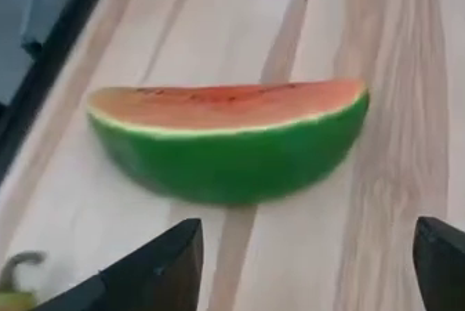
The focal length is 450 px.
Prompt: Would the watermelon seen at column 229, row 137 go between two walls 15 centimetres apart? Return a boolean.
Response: true

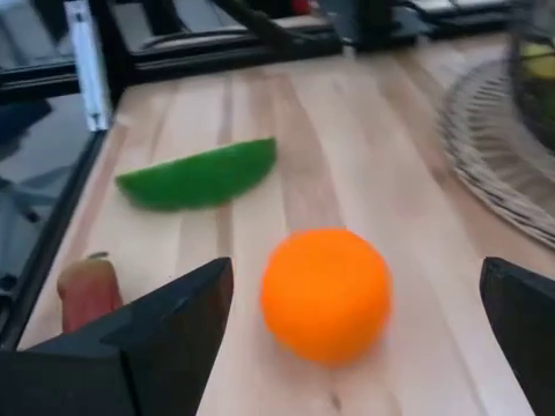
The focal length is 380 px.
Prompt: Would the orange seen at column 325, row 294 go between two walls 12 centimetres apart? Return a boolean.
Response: true

